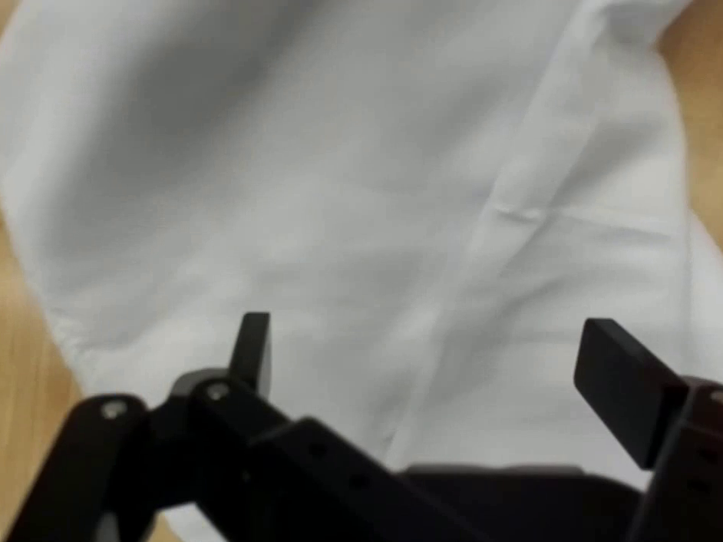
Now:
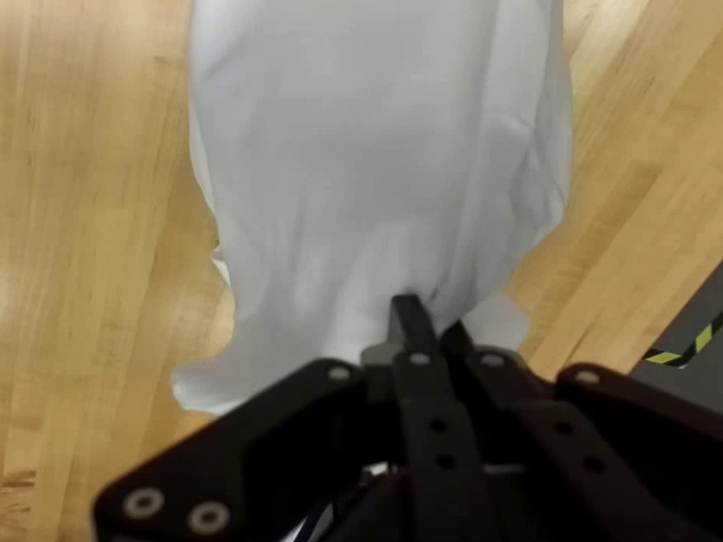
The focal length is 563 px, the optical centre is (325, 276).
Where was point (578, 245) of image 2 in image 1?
out of view
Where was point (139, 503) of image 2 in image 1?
on the gripper
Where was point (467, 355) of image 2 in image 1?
on the gripper
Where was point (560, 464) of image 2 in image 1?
on the gripper
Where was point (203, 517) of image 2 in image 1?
on the gripper
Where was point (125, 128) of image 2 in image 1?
out of view
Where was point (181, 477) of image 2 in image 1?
on the gripper
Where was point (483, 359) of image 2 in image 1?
on the gripper
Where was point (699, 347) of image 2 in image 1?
out of view
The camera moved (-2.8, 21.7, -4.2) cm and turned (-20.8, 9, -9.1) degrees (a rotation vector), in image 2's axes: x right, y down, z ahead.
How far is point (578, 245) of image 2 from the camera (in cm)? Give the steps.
In image 1: out of view, so can't triangulate
Depth by eye ≈ 41.1 cm
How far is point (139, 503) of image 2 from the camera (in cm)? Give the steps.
In image 1: it moves with the camera, so can't triangulate
Depth by eye ≈ 8.2 cm
